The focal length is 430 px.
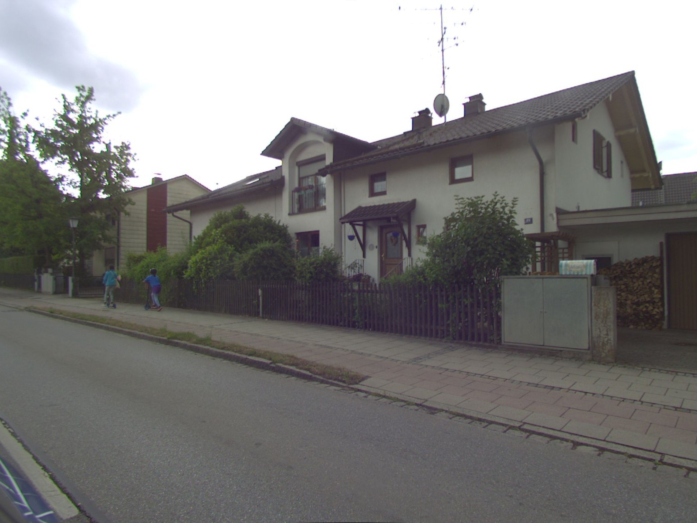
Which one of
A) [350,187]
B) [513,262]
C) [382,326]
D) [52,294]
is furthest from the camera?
[52,294]

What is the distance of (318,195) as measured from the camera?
1714 cm

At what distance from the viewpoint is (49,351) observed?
26.8 feet

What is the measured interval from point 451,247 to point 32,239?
89.8 feet

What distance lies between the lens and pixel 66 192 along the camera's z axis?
29950mm

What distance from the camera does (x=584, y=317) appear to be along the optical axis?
6.46 metres

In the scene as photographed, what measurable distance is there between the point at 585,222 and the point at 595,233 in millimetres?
1238

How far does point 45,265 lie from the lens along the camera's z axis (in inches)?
1150

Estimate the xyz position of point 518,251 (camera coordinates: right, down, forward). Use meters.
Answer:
(3.02, -0.17, 7.68)

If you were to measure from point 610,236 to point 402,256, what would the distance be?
19.4 ft

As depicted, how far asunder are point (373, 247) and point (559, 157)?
20.7 ft

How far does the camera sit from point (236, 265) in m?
13.0

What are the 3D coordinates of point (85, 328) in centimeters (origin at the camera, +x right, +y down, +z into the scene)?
(-696, 172, 1158)

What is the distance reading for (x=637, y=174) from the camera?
17081 mm

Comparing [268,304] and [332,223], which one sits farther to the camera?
[332,223]

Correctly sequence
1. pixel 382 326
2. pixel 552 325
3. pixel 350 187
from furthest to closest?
pixel 350 187
pixel 382 326
pixel 552 325

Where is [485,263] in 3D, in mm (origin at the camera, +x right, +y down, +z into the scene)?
(2493, 26, 7844)

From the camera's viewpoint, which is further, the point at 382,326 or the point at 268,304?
the point at 268,304

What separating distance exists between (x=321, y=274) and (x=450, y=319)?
357cm

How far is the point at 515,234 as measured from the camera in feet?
25.4

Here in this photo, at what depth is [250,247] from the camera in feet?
49.5

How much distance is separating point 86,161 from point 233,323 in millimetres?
26334

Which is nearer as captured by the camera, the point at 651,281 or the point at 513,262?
the point at 513,262
